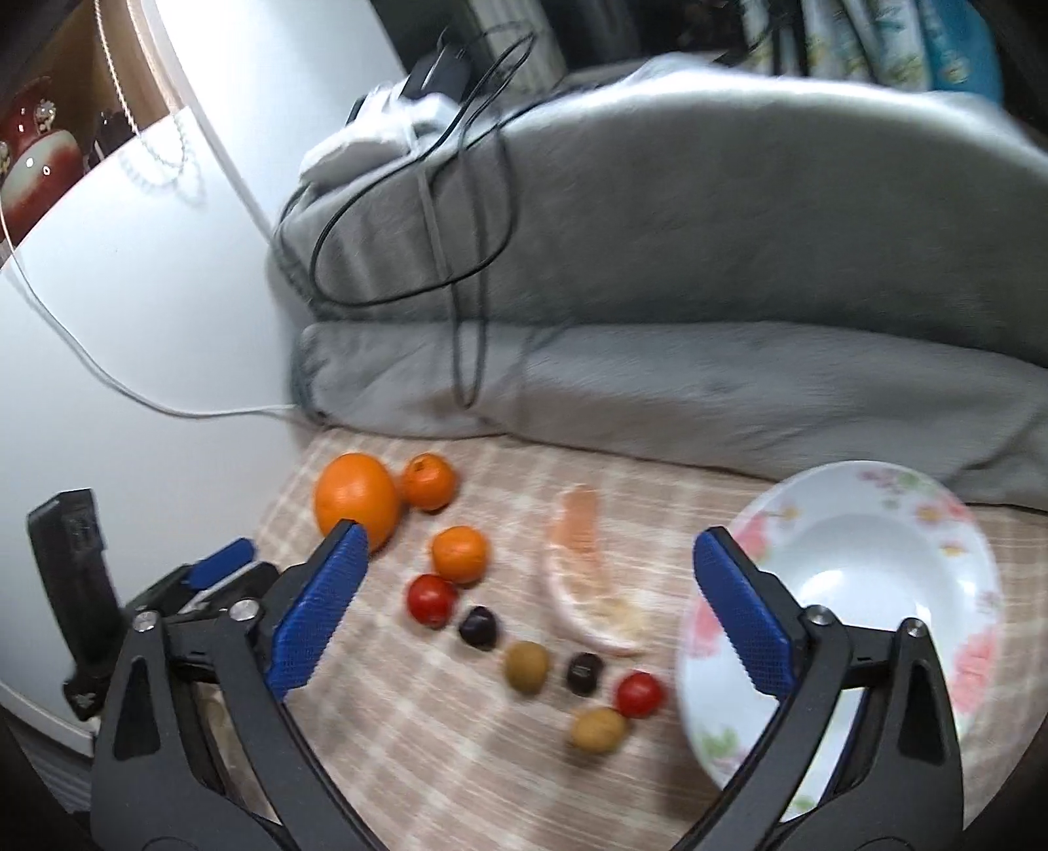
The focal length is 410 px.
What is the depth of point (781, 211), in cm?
14.3
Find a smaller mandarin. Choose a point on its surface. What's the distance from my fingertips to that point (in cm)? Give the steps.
Where the fingertips would meet: pixel (529, 524), depth ≈ 12.9 cm
Smaller mandarin: pixel (460, 554), depth ≈ 21.7 cm
Ahead = object depth − fingertip depth = 21.7 − 12.9 = 8.8 cm
Right of the fingertips ≈ -3.8 cm
Down from the fingertips ≈ 4.3 cm
Distance = √(ahead² + right² + down²) = √(8.8² + (-3.8)² + 4.3²) = 10.5 cm
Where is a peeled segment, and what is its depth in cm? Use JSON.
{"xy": [583, 577], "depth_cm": 19.4}
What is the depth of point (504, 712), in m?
0.170
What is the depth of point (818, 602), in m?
0.144
